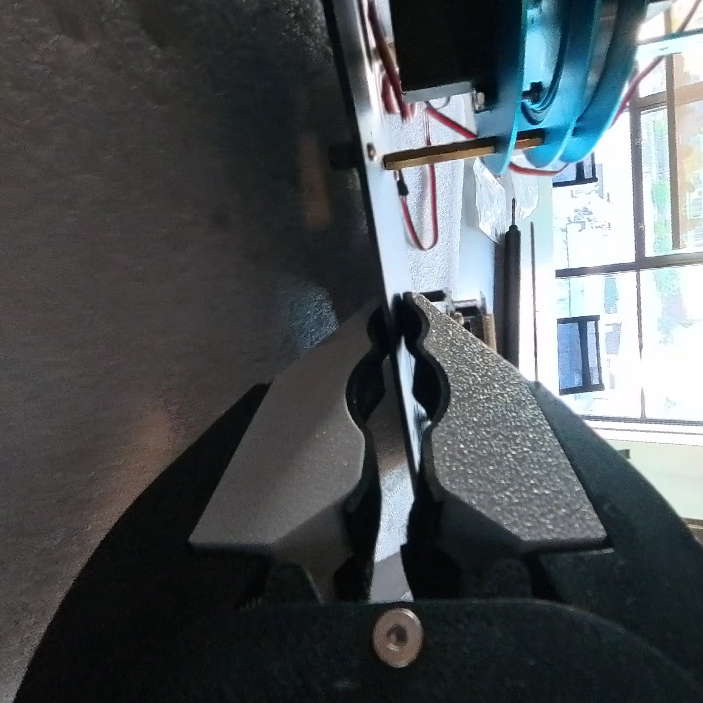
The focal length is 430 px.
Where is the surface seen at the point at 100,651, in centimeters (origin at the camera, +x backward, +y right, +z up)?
(-5.8, -3.0, -3.6)

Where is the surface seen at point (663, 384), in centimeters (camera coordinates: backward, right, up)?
(-296.6, 235.8, -24.8)

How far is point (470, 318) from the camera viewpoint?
236mm

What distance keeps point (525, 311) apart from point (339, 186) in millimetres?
377

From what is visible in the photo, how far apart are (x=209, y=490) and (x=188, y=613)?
20 mm

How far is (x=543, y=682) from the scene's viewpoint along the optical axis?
4.5 cm

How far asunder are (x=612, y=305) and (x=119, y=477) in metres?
3.73

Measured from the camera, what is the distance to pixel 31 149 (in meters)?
0.10

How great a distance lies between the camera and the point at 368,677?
48mm

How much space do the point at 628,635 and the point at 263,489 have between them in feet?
0.18

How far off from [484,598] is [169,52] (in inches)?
5.98

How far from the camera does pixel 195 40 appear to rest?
132 mm

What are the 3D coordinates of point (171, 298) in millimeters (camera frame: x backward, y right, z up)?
(-127, -49, 15)

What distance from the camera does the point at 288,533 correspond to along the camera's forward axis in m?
0.07

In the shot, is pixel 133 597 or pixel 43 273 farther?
pixel 43 273

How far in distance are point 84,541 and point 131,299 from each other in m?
0.06

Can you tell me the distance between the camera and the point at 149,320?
0.12 m

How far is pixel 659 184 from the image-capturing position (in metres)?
2.93

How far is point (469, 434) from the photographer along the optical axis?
8.1 centimetres
